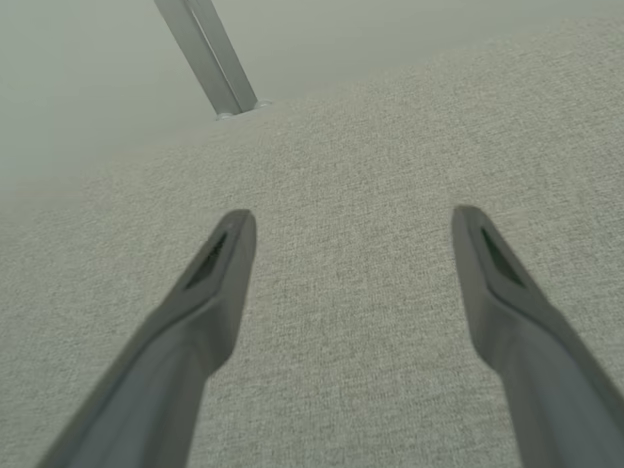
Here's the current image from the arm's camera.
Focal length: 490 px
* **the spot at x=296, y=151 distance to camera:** 0.340 m.
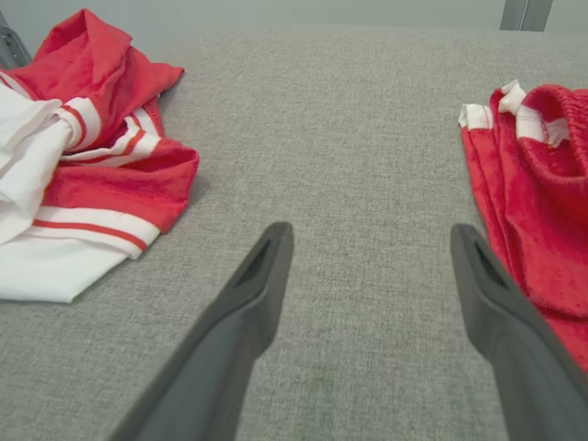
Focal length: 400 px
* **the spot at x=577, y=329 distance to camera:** 0.125 m.
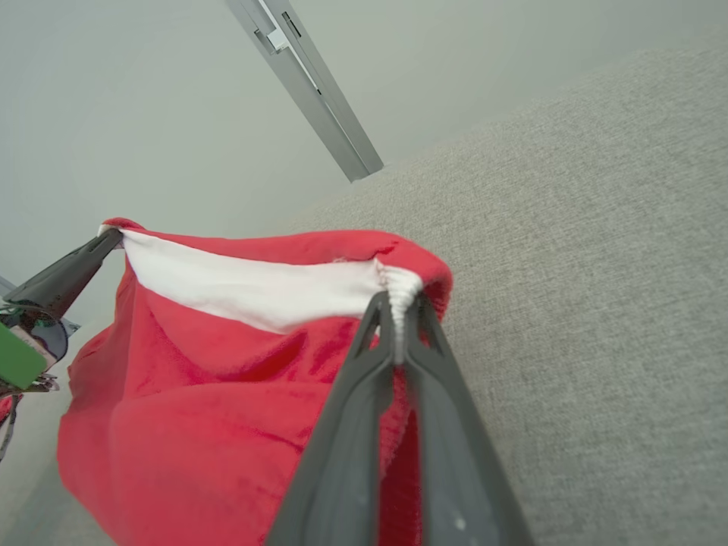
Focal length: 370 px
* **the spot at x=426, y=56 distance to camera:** 0.519 m.
